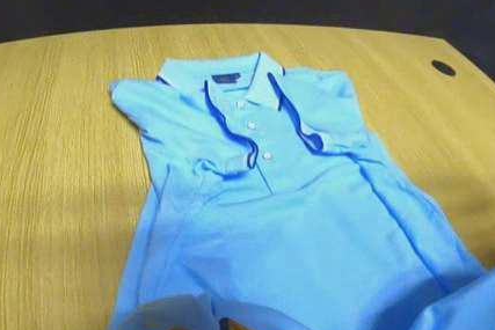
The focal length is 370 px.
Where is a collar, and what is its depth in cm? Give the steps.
Pixel: (193, 75)
Edges: (163, 62), (271, 80)
Size in pixels = sqrt((271 - 163)**2 + (80 - 62)**2) = 109 px
Real size ~ 14.9 cm
Depth = focal length * real size / size in pixels = 370 * 14.9 / 109 = 50.6 cm
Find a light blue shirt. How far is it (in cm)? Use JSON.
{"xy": [296, 243], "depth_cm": 31.7}
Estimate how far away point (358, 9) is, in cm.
57.4
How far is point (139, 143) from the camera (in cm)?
40.2
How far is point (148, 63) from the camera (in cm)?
50.3
